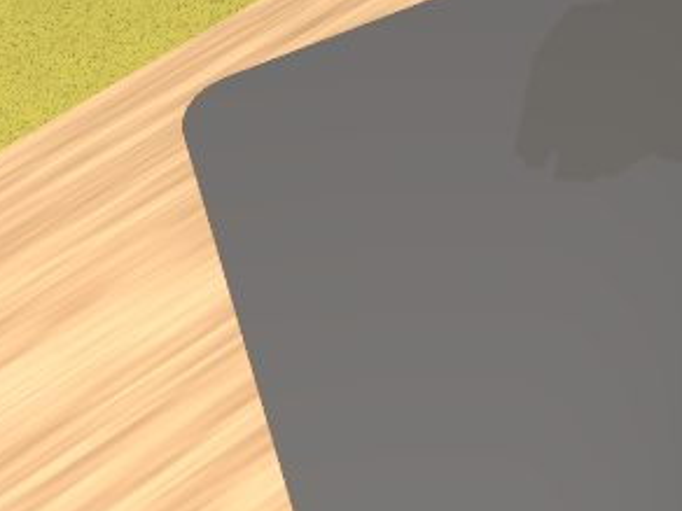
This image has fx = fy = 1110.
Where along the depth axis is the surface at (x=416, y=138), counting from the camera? Around 25.3 cm
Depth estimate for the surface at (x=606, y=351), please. Around 20.9 cm
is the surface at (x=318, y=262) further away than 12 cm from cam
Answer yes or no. Yes
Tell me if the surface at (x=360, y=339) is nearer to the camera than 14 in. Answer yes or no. Yes
